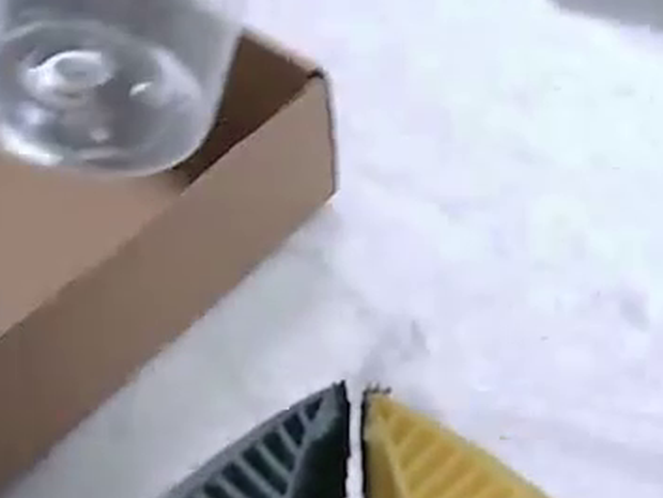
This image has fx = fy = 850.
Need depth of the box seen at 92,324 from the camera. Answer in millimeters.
Approximately 222 mm
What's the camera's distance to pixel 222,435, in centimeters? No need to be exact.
Approximately 23 cm
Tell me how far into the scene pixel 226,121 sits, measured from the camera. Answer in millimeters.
Approximately 289 mm
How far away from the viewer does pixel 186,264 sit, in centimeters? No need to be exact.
Approximately 24 cm
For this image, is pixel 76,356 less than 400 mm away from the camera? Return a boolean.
True
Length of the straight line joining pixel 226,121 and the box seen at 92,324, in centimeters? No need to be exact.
Approximately 9 cm
